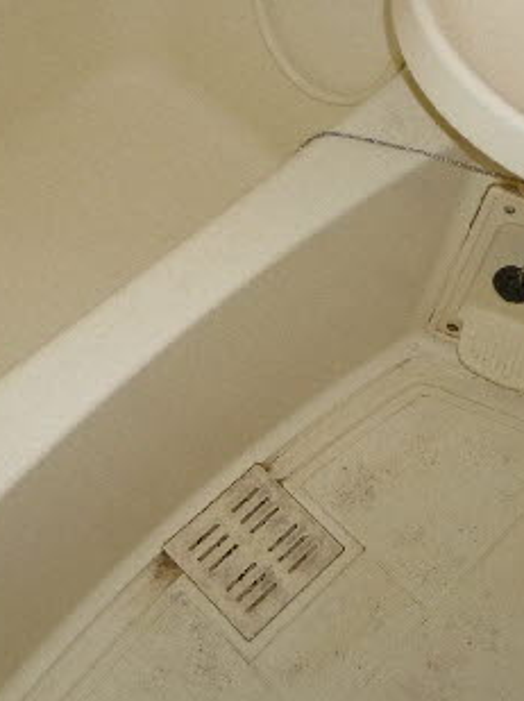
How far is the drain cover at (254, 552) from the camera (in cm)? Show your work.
Opposite edges: (204, 596), (301, 503)
Physical size: about 16.7 cm
Apparent size = sqrt((301 - 204)^2 + (596 - 503)^2) = 134 px
Focal length: about 1050 px
Depth = focal length * physical size / apparent size = 1050 * 16.7 / 134 = 130.9 cm
